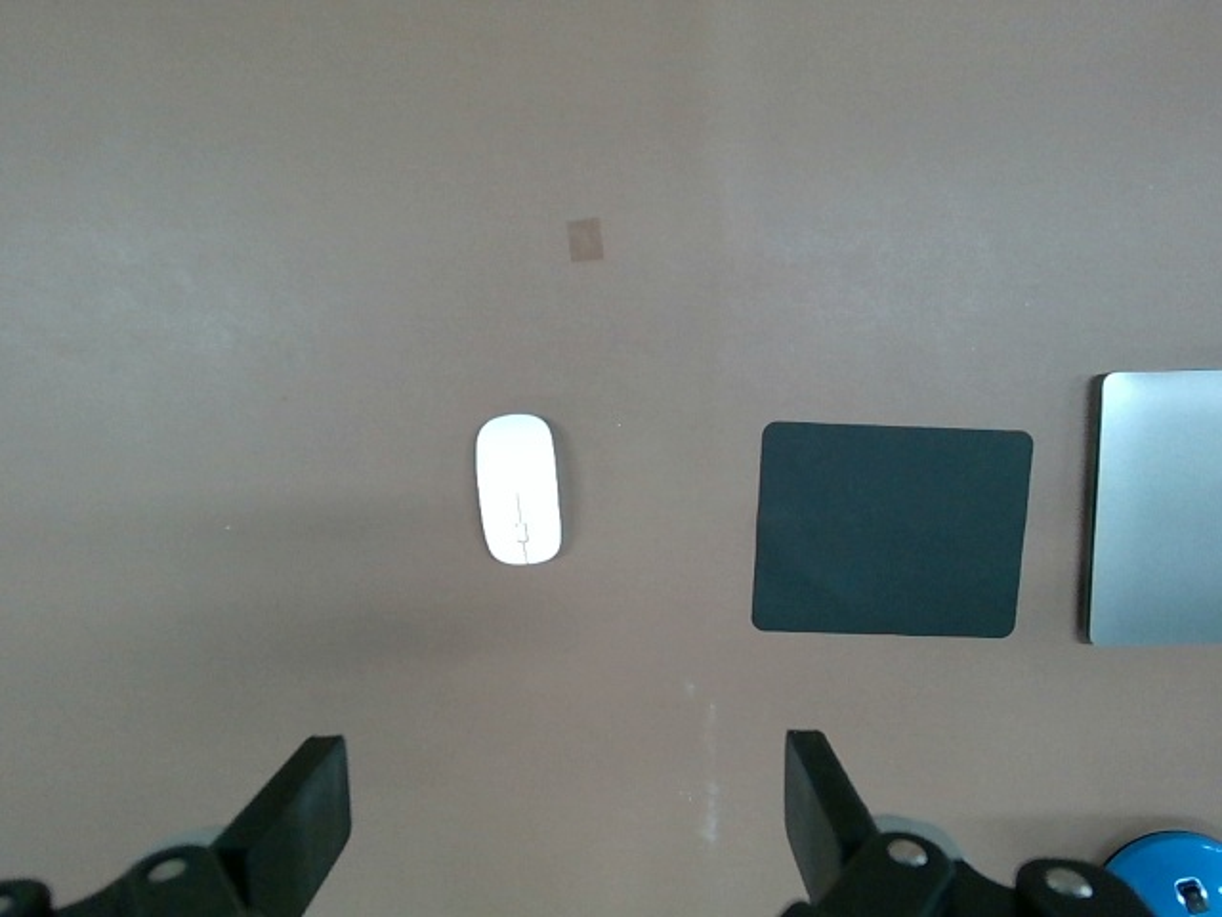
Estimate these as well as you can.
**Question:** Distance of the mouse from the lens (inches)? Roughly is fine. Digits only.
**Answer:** 22

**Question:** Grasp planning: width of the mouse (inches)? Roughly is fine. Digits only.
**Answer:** 2

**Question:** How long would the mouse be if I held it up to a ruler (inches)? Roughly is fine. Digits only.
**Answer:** 4

